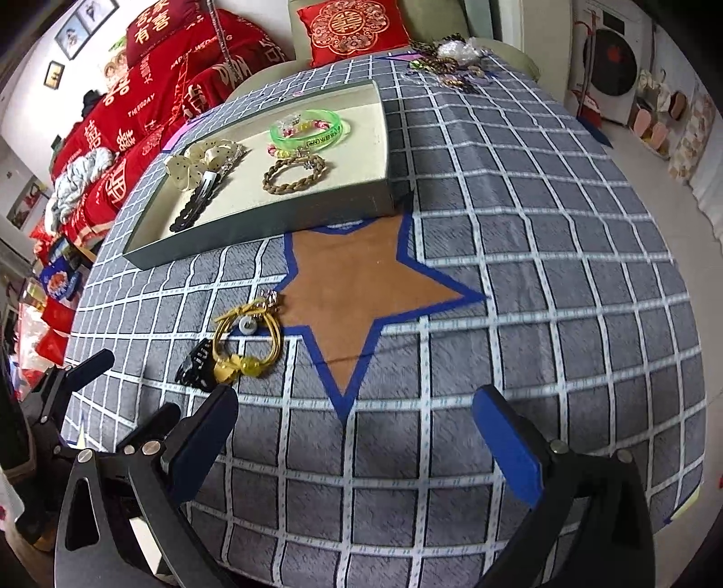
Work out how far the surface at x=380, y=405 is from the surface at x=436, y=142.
about 9.0 in
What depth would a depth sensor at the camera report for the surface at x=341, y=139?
about 9.8 in
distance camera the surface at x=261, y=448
about 5.8 in
